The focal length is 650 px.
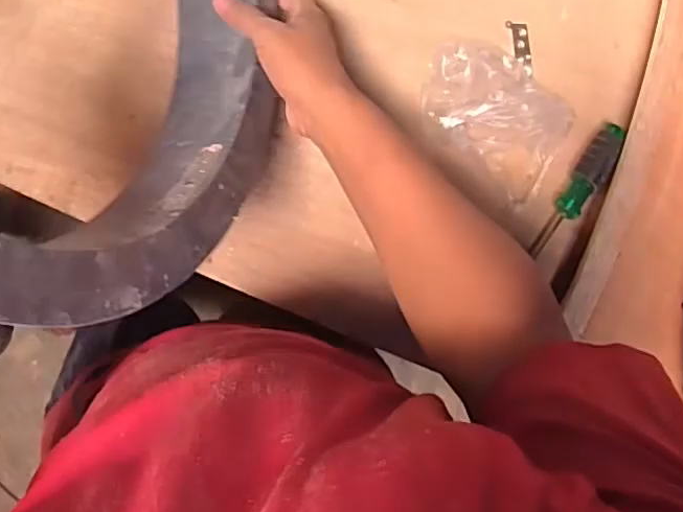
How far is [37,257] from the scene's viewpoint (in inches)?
11.23

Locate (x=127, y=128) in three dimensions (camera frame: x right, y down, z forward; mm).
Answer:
(-206, -124, 589)

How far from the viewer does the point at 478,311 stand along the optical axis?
413 mm

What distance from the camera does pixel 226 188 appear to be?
0.450 meters

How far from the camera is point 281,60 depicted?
467mm

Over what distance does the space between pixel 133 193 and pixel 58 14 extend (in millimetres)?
246

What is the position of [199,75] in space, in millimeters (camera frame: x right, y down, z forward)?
(-116, -150, 511)

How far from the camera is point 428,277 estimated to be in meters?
0.435

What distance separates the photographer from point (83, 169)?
0.583m

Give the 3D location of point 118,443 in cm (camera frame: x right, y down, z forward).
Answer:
(-11.5, 10.4, 32.4)

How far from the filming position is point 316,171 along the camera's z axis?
0.598 metres

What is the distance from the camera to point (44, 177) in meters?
0.573

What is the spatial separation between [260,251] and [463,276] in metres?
0.250

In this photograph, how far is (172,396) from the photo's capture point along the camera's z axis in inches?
13.65
